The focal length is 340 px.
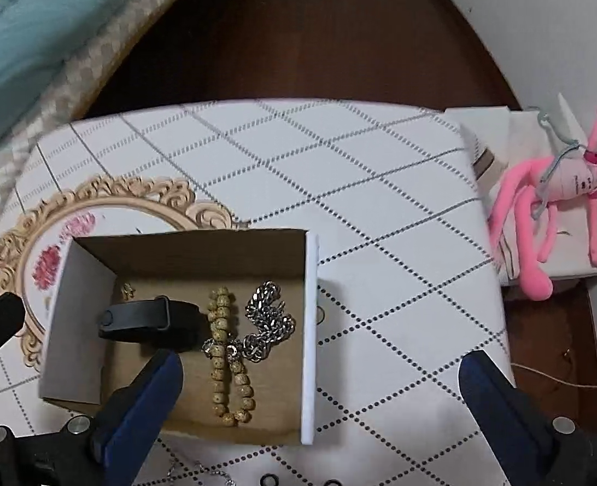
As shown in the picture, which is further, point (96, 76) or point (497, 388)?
point (96, 76)

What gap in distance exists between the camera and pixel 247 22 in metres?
1.281

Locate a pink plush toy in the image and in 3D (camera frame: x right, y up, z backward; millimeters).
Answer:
[563, 197], at (541, 101, -531)

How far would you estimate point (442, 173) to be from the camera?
29.8 cm

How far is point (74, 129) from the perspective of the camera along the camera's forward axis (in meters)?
0.374

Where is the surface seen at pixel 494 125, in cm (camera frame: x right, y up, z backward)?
(43.3, 26.9, -63.2)

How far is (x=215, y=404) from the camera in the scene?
8.47 inches

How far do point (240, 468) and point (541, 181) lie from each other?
0.679 meters

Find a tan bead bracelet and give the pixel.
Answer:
(227, 361)

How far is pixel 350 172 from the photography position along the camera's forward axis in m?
0.303

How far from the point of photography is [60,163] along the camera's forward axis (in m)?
0.347

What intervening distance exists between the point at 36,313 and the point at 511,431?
373 mm

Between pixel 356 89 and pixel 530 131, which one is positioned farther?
pixel 356 89

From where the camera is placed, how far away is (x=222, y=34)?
4.086 ft

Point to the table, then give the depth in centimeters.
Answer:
(323, 169), 30.6 centimeters

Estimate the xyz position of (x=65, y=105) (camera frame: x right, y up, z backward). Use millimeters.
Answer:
(-408, 241, -450)

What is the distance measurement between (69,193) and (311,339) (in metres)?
0.329

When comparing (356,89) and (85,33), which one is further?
(356,89)

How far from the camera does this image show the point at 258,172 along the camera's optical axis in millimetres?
310

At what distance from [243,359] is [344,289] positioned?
92 mm

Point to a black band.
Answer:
(148,320)

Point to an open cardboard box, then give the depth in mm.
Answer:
(312, 323), 172 mm
